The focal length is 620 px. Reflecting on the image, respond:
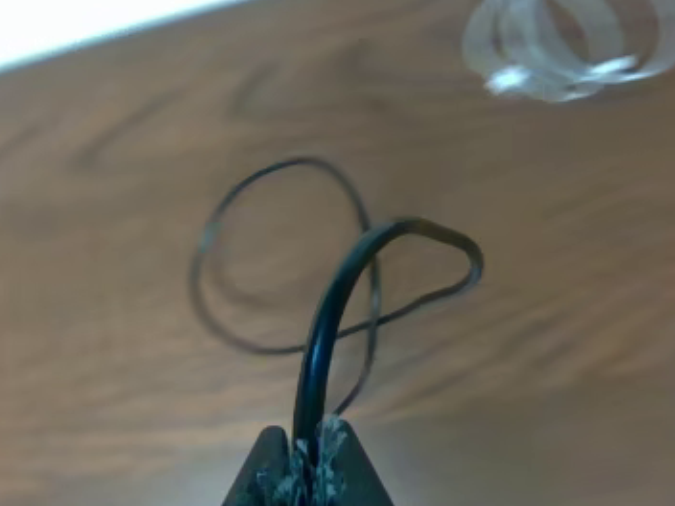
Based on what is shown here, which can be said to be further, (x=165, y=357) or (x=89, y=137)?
(x=89, y=137)

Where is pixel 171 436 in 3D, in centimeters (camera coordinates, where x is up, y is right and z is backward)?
(-13.6, -12.4, -45.4)

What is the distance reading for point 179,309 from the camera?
18.47 inches

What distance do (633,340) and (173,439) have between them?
33.5cm

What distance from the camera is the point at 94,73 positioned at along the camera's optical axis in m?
0.51

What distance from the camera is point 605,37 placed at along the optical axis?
0.48 m

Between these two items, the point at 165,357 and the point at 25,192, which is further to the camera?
the point at 25,192

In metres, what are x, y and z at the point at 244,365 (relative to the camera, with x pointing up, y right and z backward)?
(-0.084, -0.070, -0.459)

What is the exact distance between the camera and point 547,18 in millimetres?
488

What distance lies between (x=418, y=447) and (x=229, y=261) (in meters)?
0.19

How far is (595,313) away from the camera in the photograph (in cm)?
44.9

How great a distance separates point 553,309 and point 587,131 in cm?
13.5

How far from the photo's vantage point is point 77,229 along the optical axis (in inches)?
19.12

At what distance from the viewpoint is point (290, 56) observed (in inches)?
19.59

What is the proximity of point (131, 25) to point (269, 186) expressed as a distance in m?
0.19

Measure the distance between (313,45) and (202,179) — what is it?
139 mm

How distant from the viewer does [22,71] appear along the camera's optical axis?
1.680 ft

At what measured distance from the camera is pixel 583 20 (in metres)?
0.49

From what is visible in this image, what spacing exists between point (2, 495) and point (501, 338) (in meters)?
0.39

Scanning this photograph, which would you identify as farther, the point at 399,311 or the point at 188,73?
the point at 188,73

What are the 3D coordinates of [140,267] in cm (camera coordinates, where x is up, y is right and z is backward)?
(-1.1, -15.4, -47.7)
